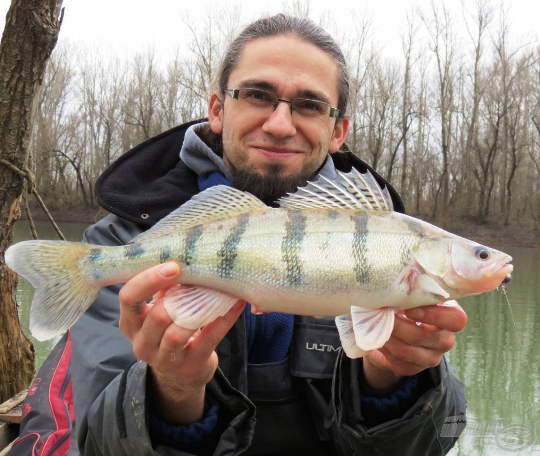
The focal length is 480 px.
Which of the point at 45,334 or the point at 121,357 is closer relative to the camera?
the point at 45,334

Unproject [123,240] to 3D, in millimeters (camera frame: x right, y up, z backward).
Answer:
(-741, -62, -2416)

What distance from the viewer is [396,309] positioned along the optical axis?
167 centimetres

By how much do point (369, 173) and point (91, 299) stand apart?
128 cm

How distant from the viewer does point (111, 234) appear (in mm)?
2428

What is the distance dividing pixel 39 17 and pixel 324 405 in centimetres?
292

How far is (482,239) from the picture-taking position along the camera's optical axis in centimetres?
2230

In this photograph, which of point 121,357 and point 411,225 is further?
point 121,357

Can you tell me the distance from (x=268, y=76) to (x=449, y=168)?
28.2 m

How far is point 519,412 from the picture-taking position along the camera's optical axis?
16.0 feet

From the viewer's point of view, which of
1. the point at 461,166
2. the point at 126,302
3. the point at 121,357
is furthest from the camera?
the point at 461,166

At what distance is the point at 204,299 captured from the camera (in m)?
1.64

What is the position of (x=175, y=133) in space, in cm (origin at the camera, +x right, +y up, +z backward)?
(-59, 58, -295)

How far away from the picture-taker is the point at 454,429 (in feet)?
7.22

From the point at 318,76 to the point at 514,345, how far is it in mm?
6276

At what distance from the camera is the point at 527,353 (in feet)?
22.2

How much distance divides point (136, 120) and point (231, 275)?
2933cm

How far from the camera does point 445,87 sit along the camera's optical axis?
25844 millimetres

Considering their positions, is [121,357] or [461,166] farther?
[461,166]

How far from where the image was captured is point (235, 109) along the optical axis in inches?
96.6

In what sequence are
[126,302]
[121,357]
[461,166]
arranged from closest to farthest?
[126,302], [121,357], [461,166]

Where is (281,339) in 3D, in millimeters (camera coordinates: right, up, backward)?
(56, -549, -2344)

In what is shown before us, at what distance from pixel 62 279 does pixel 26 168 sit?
204cm
